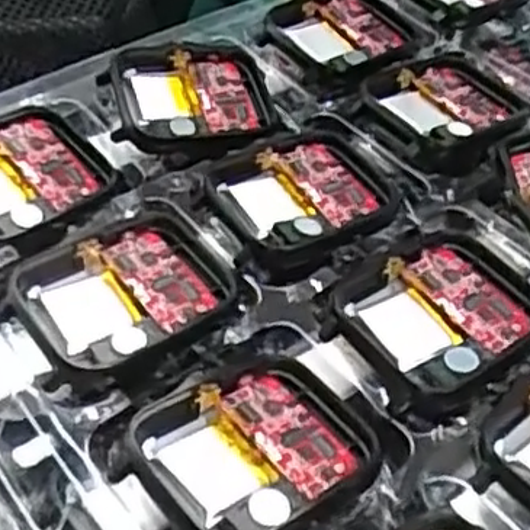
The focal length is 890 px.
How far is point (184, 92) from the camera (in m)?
0.247
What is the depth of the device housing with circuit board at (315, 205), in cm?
22.9
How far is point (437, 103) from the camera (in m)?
0.255
